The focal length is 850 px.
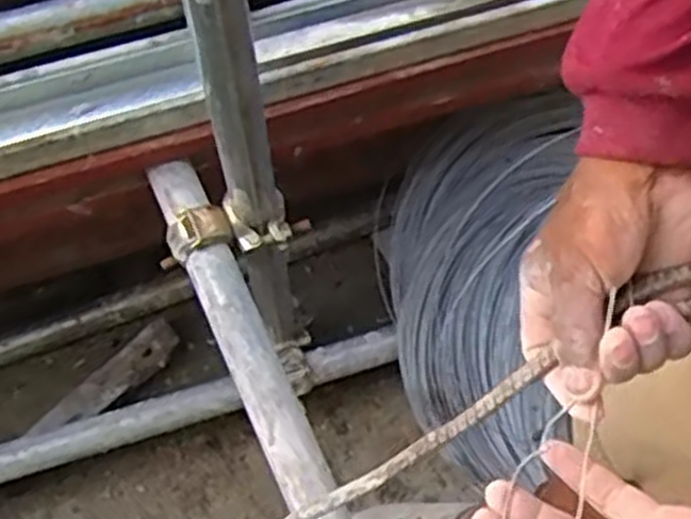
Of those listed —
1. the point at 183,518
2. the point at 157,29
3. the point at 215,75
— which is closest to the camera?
the point at 215,75

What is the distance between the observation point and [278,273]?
1050mm

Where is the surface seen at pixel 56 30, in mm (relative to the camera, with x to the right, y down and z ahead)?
(-282, -223, 795)

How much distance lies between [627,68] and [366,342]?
2.624ft

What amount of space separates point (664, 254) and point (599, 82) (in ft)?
0.33

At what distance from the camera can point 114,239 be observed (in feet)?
4.08

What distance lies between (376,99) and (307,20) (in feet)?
0.45

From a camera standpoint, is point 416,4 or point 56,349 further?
point 56,349

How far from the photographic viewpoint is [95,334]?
4.230 feet

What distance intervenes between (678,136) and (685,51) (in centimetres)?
4.5

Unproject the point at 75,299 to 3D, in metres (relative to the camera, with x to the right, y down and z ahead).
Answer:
(-0.414, 0.059, 1.292)

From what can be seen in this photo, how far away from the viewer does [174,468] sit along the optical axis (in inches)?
48.75

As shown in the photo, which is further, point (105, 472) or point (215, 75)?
point (105, 472)

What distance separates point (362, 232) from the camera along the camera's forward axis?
1.35 metres

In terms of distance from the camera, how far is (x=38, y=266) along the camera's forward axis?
4.103 ft

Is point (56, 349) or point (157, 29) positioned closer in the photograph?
point (157, 29)

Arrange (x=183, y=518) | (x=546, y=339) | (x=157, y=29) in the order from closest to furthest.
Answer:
(x=546, y=339)
(x=157, y=29)
(x=183, y=518)

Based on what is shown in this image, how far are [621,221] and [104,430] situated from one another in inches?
34.26

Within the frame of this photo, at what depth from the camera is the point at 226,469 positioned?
4.037 ft

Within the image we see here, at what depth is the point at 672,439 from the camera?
2.135 feet

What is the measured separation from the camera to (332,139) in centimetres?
96.1

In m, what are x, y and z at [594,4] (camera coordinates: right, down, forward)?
(0.143, -0.147, 0.484)

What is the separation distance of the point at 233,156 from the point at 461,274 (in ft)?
1.70
